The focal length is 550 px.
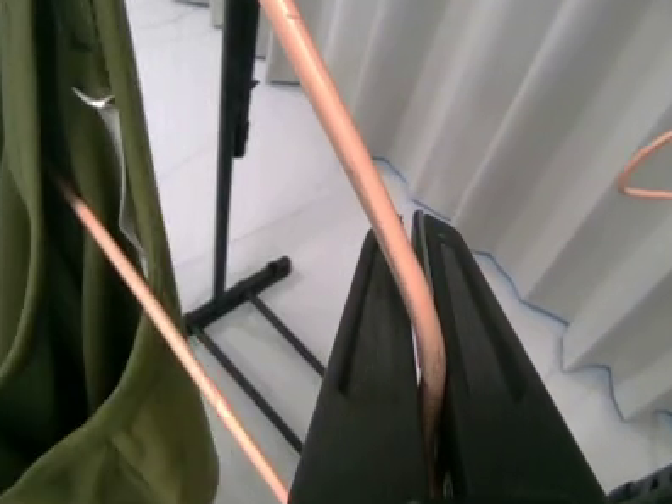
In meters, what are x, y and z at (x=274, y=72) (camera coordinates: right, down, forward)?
(-0.194, -0.567, 1.739)

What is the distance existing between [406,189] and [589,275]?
1.834 ft

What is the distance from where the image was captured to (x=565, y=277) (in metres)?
1.284

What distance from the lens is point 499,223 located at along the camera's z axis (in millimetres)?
1377

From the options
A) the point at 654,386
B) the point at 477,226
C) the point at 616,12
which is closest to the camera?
the point at 616,12

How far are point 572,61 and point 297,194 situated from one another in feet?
2.464

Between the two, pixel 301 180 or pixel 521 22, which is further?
pixel 301 180

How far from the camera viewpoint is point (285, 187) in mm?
1501

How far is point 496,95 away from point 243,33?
2.279 feet

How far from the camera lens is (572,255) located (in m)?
1.236

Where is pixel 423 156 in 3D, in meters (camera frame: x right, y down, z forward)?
(0.236, -0.257, 1.477)

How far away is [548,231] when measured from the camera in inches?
50.35

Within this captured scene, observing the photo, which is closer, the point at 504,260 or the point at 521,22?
the point at 521,22

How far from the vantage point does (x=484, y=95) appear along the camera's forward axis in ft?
4.083

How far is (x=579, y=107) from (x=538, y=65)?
0.122 metres

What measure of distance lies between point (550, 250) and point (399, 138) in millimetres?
532

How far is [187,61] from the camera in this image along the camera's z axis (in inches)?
68.79

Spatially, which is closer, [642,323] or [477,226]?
[642,323]

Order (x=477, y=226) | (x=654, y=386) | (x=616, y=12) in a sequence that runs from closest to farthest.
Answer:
(x=616, y=12), (x=654, y=386), (x=477, y=226)

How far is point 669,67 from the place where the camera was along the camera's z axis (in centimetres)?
91.6

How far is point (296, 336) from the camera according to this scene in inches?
48.17

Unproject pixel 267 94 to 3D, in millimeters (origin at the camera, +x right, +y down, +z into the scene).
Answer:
(-214, -493, 1726)

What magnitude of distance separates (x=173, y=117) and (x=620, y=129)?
1154mm
